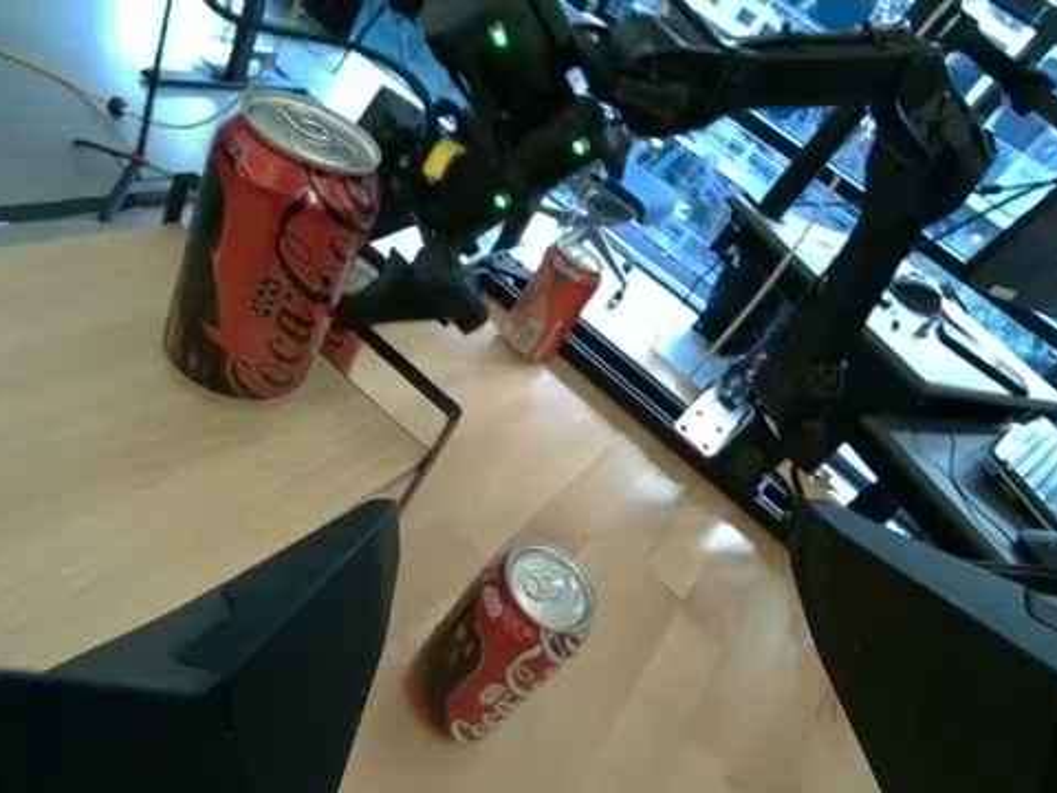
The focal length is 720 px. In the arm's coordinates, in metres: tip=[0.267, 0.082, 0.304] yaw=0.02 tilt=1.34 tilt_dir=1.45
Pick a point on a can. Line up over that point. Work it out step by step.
Can: at (287, 199)
Where the gripper would land: below the picture
Offset right in the picture ≈ -0.079 m
Offset up in the picture ≈ 0.177 m
Picture right, in the arm's axes = (cos(yaw), sin(yaw)) = (cos(0.02), sin(0.02)) = (1.000, 0.020)
Picture up, in the arm's axes = (-sin(yaw), cos(yaw)) = (-0.020, 1.000)
Move = offset right * picture right + offset up * picture up = -0.079 * (1.000, 0.020) + 0.177 * (-0.020, 1.000) = (-0.083, 0.175) m
New position = tip + move = (0.267, 0.082) + (-0.083, 0.175) = (0.184, 0.257) m
Length of the move = sqrt((-0.083)^2 + 0.175^2) = 0.194 m
Already lined up (within 0.02 m)? 0.194 >= 0.02, so no
